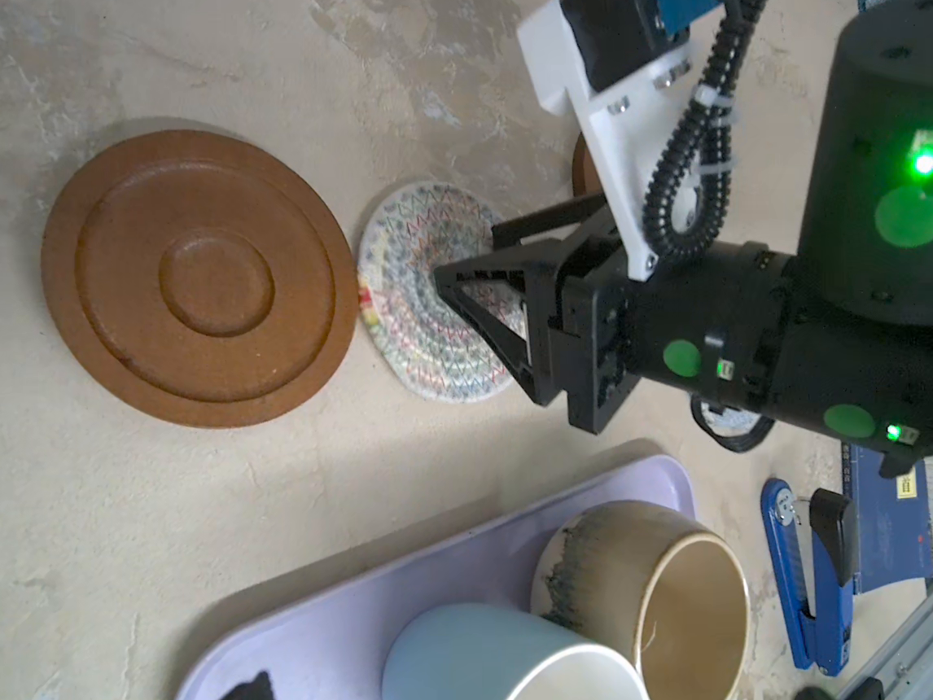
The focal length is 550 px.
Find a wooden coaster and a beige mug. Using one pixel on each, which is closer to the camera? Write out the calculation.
Wooden coaster: at (199, 268), depth ≈ 21.2 cm
Beige mug: at (638, 579), depth ≈ 23.7 cm
Compare the depths: 21.2 < 23.7
Answer: wooden coaster
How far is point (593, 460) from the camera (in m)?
0.331
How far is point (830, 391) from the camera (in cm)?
17.7
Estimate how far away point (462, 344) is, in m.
0.279
